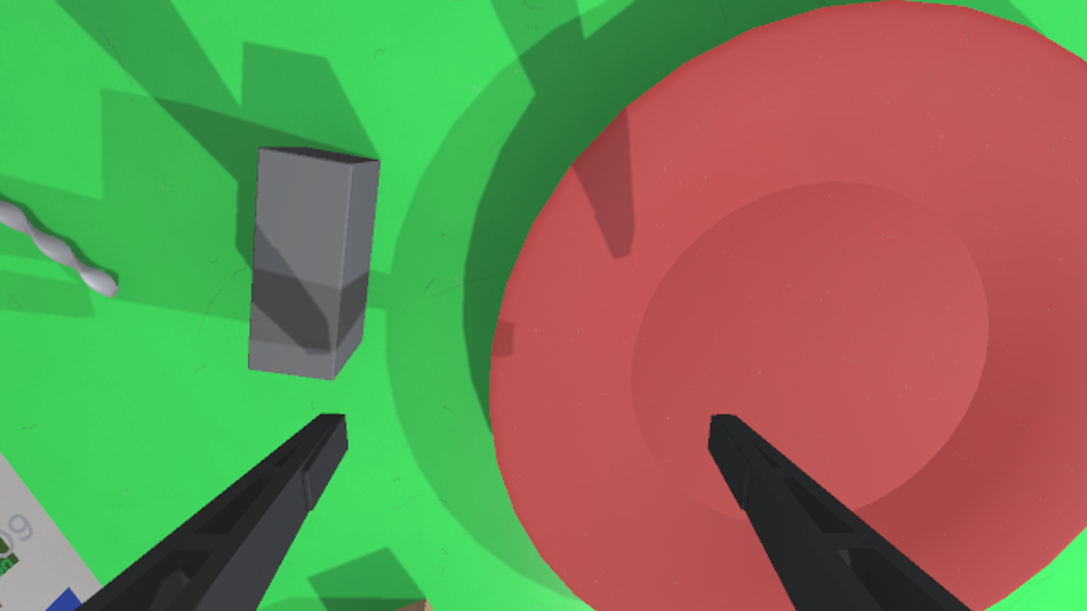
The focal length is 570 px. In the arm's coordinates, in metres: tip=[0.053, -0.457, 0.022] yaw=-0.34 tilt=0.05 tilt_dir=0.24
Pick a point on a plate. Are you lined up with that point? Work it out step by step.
Plate: pixel (812, 308)
Spot straight below the gripper: (524, 373)
Offset right in the picture ≈ 0.088 m
Offset up in the picture ≈ 0.014 m
Picture right, in the arm's axes = (cos(yaw), sin(yaw)) = (cos(-0.34), sin(-0.34)) = (0.943, -0.333)
Picture up, in the arm's axes = (-sin(yaw), cos(yaw)) = (0.333, 0.943)
Move = offset right · picture right + offset up · picture up = 0.088 · (0.943, -0.333) + 0.014 · (0.333, 0.943) = (0.088, -0.016) m
New position = tip + move = (0.053, -0.457) + (0.088, -0.016) = (0.141, -0.473) m
Distance to move = √(0.088² + (-0.016)²) = 0.089 m
Lined up (within 0.02 m)? 0.089 ≥ 0.02, so no
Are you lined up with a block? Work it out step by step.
Block: pixel (309, 260)
Spot straight below the gripper: (524, 373)
Offset right in the picture ≈ -0.051 m
Offset up in the picture ≈ 0.034 m
Picture right, in the arm's axes = (cos(yaw), sin(yaw)) = (cos(-0.34), sin(-0.34)) = (0.943, -0.333)
Picture up, in the arm's axes = (-sin(yaw), cos(yaw)) = (0.333, 0.943)
Move = offset right · picture right + offset up · picture up = -0.051 · (0.943, -0.333) + 0.034 · (0.333, 0.943) = (-0.037, 0.049) m
New position = tip + move = (0.053, -0.457) + (-0.037, 0.049) = (0.016, -0.408) m
Distance to move = √((-0.037)² + 0.049²) = 0.061 m
Lined up (within 0.02 m)? 0.061 ≥ 0.02, so no
